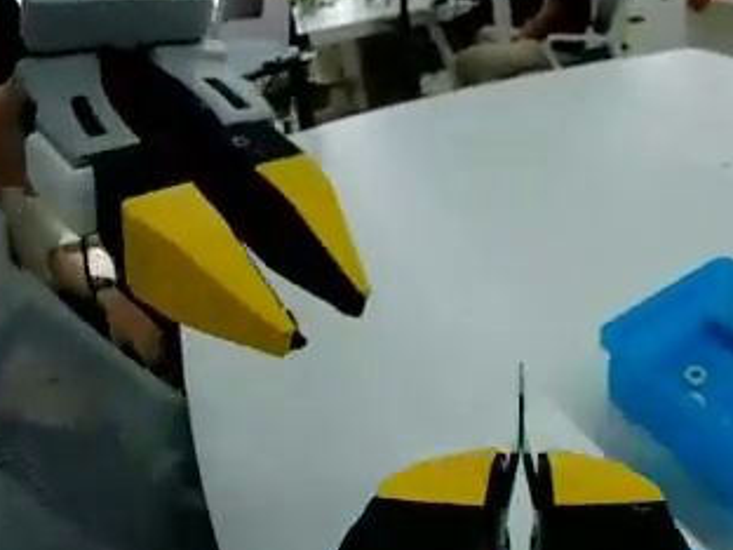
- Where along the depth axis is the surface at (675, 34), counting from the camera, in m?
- 2.434 m
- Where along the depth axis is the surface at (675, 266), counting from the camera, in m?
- 0.343 m
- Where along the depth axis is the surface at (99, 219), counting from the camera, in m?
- 0.118 m
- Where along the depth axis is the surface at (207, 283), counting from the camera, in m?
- 0.102 m
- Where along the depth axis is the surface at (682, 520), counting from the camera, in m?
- 0.192 m
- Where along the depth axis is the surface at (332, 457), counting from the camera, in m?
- 0.284 m
